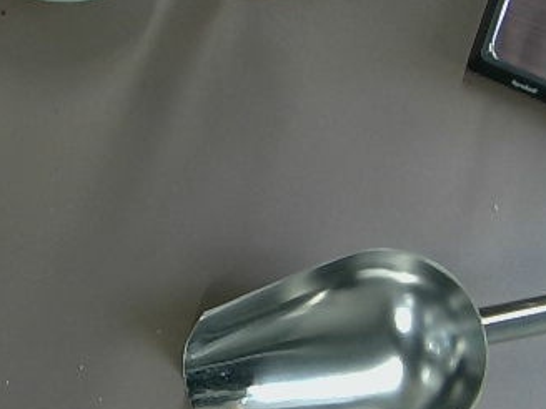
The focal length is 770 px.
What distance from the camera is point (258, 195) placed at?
16.97 inches

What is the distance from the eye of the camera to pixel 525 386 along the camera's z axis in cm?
44.1

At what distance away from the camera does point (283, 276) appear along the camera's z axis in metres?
0.42

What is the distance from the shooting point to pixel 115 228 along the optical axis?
0.41 m

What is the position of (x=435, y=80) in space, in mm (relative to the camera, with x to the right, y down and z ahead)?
(96, -74, 466)

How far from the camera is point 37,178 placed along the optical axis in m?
0.41

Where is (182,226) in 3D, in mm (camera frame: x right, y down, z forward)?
(-50, 12, 419)

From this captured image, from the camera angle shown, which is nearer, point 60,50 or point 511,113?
point 60,50

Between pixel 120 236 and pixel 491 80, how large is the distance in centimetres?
24.0

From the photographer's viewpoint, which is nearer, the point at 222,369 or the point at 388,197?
the point at 222,369

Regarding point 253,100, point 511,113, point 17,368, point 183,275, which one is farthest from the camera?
point 511,113

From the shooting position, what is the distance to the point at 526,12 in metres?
0.48

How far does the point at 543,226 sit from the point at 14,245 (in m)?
0.30

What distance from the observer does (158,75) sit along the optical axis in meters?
0.43

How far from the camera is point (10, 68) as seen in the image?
41.6cm

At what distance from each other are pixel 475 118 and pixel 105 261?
23.1 centimetres

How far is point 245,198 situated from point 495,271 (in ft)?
0.48

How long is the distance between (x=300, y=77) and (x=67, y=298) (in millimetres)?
182

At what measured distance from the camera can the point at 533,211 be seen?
1.515 ft

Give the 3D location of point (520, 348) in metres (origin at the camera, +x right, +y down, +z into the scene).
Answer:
(0.136, 0.080, 0.445)

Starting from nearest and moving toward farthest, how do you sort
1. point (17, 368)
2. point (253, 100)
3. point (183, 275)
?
point (17, 368) → point (183, 275) → point (253, 100)

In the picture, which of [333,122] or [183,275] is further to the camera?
[333,122]

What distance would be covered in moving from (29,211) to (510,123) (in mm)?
283
